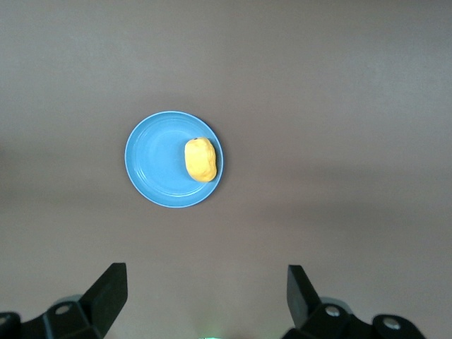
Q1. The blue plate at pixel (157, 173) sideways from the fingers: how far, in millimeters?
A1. left: 131 mm

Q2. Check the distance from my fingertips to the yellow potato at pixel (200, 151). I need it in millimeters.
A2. 367 mm

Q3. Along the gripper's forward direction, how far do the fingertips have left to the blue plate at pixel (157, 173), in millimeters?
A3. 412 mm

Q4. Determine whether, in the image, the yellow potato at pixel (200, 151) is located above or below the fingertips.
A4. above

